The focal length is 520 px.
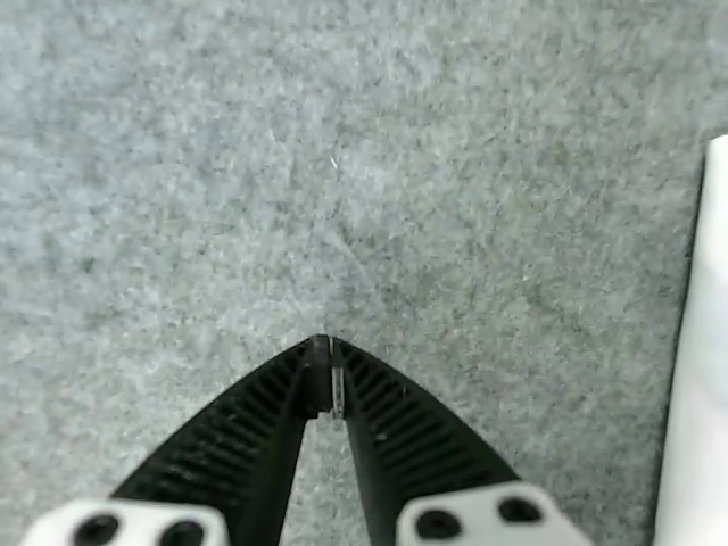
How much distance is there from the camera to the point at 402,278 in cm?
13.7

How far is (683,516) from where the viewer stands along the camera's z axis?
147mm

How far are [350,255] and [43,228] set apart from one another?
79mm

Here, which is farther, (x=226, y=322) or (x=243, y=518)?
(x=226, y=322)

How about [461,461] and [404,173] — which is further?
[404,173]

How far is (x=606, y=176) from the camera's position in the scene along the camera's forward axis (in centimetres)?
13.6

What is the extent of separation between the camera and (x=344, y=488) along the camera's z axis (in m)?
0.143

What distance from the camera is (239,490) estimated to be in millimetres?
81

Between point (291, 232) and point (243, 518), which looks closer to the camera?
point (243, 518)

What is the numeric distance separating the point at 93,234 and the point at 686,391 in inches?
6.47

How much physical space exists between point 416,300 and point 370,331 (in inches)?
0.59

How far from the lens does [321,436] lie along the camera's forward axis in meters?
0.142

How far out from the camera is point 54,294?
0.135 metres

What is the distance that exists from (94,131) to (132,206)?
0.021 metres

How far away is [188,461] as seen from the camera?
0.087 m

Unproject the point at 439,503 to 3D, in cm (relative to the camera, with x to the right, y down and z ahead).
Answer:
(1.3, 3.5, 7.6)

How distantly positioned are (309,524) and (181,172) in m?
0.102

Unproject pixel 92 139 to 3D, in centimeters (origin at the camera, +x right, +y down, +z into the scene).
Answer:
(-6.5, -3.2, 13.2)

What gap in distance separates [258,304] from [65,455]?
66 millimetres

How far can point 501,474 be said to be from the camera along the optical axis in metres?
0.083

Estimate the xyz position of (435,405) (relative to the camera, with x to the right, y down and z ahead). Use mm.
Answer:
(17, 27, 102)
